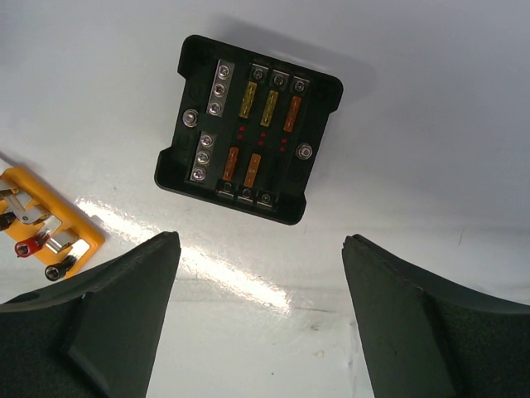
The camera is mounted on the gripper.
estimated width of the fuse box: 86 millimeters
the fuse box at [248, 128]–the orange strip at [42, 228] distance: 157 millimeters
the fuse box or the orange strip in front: the fuse box
